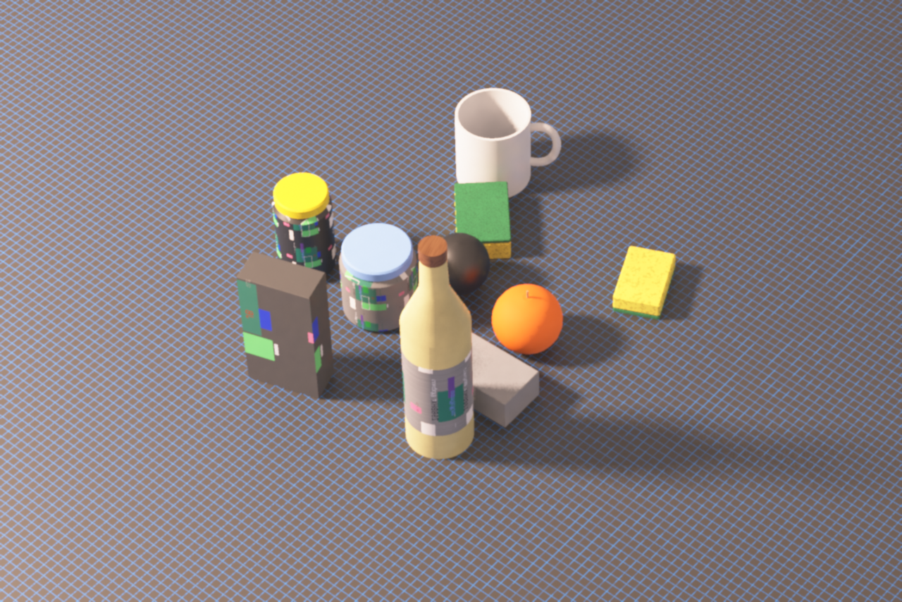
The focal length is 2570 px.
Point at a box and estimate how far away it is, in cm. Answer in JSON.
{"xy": [285, 324], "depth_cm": 283.3}
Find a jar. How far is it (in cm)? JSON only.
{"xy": [304, 222], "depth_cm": 295.2}
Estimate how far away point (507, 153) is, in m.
3.062
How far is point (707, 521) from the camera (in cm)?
277.8
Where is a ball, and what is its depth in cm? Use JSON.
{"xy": [466, 262], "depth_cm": 295.9}
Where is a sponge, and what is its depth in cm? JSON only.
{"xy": [485, 215], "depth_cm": 305.1}
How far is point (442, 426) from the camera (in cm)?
280.4
